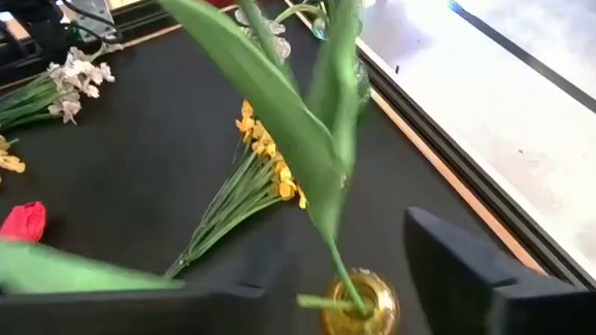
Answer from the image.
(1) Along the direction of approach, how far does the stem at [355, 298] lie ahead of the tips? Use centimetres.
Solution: Estimated 9.2 cm.
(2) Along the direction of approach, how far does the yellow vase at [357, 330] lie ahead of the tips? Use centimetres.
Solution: Estimated 8.0 cm.
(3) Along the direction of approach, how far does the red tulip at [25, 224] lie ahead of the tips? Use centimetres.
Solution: Estimated 20.3 cm.
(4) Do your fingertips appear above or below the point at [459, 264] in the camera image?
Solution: The fingertips appear above the point at [459, 264] in the camera image.
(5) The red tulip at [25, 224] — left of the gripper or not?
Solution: yes
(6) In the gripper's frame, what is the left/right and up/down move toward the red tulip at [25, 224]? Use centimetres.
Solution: Move the gripper 32.8 cm left and 12.2 cm down.
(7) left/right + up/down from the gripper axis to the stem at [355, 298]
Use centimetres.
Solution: In the tool frame, pointing the fingers straight at the stem at [355, 298] calls for a shift of 0.6 cm right and 11.5 cm down.
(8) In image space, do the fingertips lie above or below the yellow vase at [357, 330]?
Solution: In the image, the fingertips are above the yellow vase at [357, 330].
